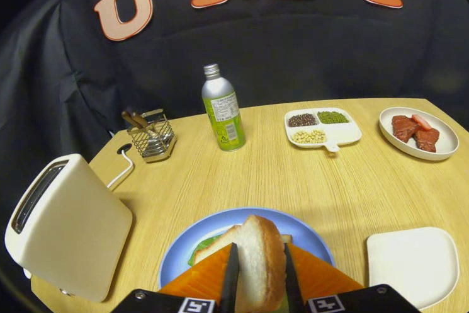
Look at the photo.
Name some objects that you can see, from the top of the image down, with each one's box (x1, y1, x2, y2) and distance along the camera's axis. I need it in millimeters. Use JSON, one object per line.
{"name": "green silver bottle", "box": [201, 64, 246, 151], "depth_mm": 355}
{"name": "white divided dish", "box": [284, 108, 362, 152], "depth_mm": 411}
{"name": "metal wire basket", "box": [127, 109, 176, 162], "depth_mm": 436}
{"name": "red meat piece", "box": [392, 115, 420, 142], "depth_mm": 377}
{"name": "red meat piece", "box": [414, 128, 440, 152], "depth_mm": 335}

